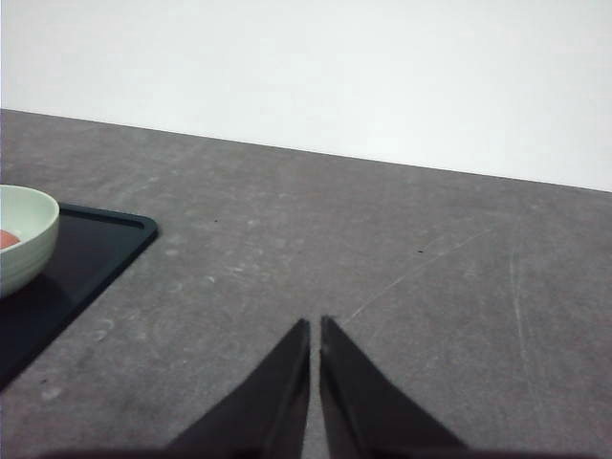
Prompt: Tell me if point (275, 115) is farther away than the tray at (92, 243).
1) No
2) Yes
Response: 2) Yes

